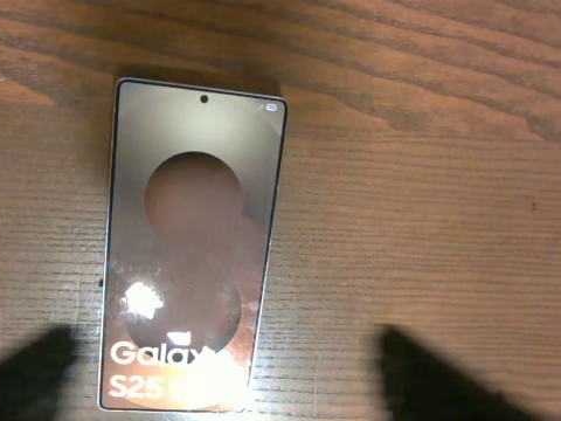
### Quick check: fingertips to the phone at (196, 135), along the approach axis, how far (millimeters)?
98 millimeters.

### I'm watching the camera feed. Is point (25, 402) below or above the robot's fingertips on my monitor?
Below.

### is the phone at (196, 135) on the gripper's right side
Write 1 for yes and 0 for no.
0

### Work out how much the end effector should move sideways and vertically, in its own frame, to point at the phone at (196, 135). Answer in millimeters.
13 millimeters left, then 28 millimeters up.

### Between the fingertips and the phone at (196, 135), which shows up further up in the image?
The phone at (196, 135).

